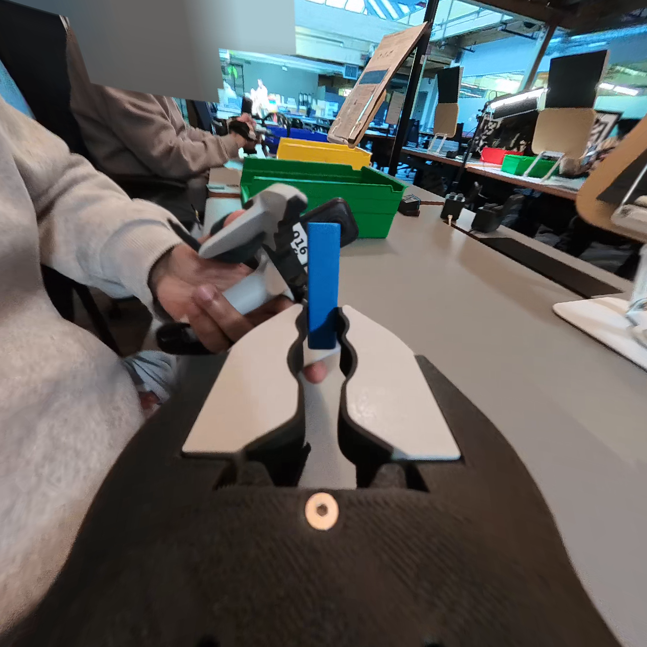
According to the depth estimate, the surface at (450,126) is 2.35 m from the camera.
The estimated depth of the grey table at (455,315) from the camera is 0.36 m.
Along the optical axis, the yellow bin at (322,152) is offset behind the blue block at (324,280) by 0.70 m.
